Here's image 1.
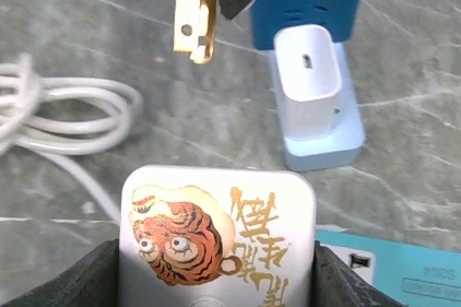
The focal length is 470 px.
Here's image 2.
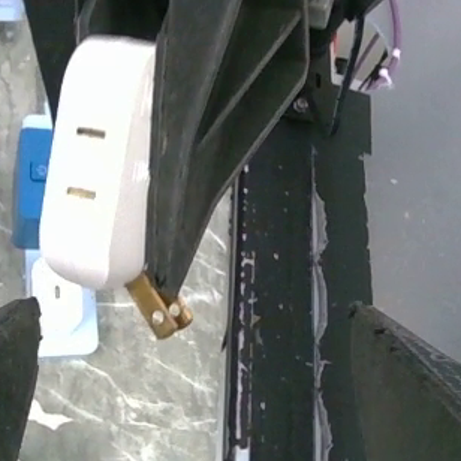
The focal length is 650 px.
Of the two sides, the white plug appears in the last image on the left.
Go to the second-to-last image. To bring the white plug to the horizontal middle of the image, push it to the left.
